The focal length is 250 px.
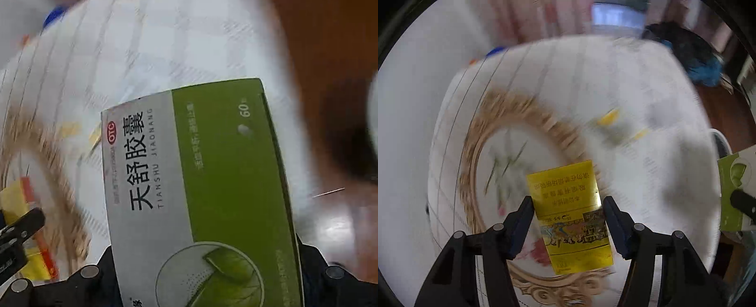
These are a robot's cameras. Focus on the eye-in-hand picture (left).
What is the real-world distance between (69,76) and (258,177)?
0.962 ft

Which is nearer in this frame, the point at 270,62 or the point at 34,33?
the point at 270,62

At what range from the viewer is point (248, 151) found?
8.0 cm

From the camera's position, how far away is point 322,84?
574 mm

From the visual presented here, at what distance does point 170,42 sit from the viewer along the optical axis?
235mm

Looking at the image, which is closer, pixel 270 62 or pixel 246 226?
pixel 246 226

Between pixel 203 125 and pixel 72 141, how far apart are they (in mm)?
226

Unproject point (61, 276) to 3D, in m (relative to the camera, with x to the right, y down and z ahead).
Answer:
(-0.152, 0.142, 0.244)

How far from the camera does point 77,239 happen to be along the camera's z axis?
242mm

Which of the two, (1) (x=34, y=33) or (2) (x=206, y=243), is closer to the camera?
(2) (x=206, y=243)

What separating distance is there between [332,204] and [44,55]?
0.65m

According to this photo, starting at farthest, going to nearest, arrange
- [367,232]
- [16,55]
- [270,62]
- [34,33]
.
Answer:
[34,33] → [367,232] → [16,55] → [270,62]

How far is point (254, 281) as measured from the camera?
0.07 m

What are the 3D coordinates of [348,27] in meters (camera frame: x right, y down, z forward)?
(0.452, -0.373, 0.561)

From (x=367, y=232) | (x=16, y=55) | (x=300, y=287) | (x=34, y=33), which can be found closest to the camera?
(x=300, y=287)

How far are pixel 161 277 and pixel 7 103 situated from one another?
0.43 meters

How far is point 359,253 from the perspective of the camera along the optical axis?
1.557ft

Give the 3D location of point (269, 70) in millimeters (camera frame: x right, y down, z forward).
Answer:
(66, -69, 196)

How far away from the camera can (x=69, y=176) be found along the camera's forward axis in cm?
25.8

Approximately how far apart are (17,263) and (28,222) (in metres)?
0.05

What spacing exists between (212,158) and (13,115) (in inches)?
15.39

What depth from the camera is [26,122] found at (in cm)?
31.3

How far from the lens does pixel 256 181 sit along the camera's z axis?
0.08 m
